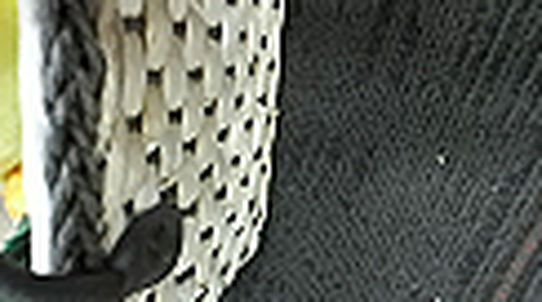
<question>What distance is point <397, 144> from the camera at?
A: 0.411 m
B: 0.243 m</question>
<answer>B</answer>
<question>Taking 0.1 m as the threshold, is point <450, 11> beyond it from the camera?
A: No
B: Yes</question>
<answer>B</answer>
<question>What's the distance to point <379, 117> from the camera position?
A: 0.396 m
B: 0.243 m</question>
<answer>B</answer>
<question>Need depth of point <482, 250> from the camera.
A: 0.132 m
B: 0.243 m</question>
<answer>B</answer>
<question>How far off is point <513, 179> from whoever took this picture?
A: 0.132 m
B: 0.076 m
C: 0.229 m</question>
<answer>C</answer>
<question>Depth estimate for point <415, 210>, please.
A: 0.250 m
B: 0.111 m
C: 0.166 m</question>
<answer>A</answer>
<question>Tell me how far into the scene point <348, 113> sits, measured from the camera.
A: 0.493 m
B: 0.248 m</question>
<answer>B</answer>
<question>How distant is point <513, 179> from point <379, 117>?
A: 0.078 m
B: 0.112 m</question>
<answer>A</answer>
